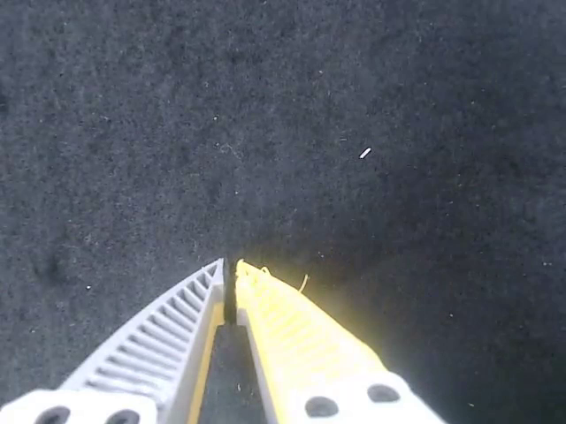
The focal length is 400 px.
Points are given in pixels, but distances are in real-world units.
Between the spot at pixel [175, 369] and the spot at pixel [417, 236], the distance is 8.7 cm.
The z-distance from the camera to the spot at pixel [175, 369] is 8.2 cm.
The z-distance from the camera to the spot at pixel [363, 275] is 13.3 cm.
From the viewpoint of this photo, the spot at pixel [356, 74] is 13.7 cm away.
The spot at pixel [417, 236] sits 13.2 cm from the camera.
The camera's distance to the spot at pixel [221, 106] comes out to 14.1 cm.
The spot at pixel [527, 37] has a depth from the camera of 13.3 cm.
